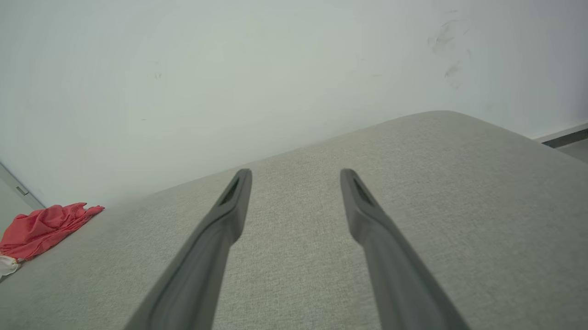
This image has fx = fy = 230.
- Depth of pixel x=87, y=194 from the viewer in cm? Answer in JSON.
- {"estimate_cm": 73.6}
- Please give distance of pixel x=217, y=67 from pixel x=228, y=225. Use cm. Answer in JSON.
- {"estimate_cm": 58.6}
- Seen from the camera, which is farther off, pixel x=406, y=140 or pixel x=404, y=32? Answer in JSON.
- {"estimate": "pixel x=404, y=32"}
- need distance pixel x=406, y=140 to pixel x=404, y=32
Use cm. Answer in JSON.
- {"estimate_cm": 33.8}
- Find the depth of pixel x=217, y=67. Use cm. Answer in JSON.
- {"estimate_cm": 57.3}
